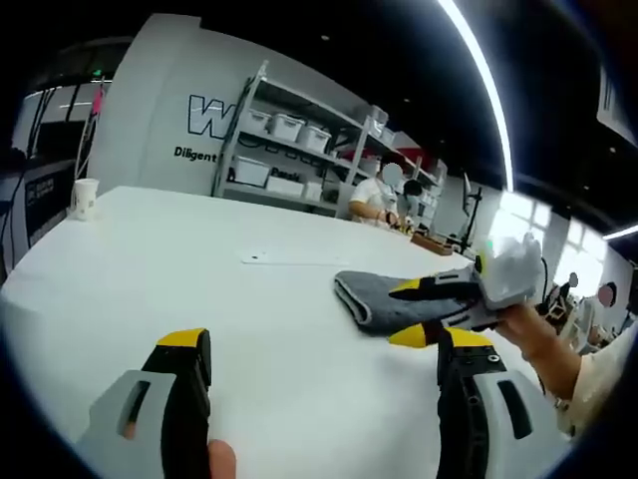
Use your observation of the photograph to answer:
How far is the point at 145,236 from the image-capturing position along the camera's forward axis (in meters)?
0.304

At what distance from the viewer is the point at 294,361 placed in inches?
7.42

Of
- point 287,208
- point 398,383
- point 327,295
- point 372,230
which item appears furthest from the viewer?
point 287,208

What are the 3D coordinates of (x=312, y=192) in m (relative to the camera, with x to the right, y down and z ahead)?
(-0.144, -0.612, 2.692)

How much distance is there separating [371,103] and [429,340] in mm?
3942

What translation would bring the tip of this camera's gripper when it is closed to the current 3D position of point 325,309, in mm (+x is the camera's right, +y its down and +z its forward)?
(5, 54, 179)

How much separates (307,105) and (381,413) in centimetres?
259.8

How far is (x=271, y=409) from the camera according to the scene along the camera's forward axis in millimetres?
126

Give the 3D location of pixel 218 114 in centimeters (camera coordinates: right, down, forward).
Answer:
(-122.6, -146.3, 193.5)

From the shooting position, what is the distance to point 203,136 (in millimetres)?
1938

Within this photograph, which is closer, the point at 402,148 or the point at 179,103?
the point at 179,103

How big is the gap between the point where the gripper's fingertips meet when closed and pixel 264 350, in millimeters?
108

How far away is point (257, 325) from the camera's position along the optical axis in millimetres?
224

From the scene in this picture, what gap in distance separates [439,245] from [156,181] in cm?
277.7

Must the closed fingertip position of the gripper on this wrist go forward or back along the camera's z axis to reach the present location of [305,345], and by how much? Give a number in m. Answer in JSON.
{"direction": "forward", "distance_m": 0.093}

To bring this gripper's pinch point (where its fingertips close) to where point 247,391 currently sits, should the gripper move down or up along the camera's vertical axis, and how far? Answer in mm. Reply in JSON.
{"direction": "down", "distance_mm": 77}

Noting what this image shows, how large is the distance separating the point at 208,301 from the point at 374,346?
0.220m

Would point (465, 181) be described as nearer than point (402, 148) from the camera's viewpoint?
Yes

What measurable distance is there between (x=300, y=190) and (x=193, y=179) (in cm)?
133.4

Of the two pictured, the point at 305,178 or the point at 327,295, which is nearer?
the point at 327,295

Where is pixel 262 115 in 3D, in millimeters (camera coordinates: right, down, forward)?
(-632, -1286, 1857)

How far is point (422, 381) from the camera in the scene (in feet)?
0.627

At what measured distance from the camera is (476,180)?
4.924 meters

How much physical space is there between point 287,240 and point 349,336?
0.361 m

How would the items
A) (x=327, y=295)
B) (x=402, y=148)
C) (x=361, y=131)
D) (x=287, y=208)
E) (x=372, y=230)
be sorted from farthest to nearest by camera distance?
1. (x=402, y=148)
2. (x=287, y=208)
3. (x=361, y=131)
4. (x=372, y=230)
5. (x=327, y=295)

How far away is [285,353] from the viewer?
19.6 cm

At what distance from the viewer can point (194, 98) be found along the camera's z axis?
1665mm
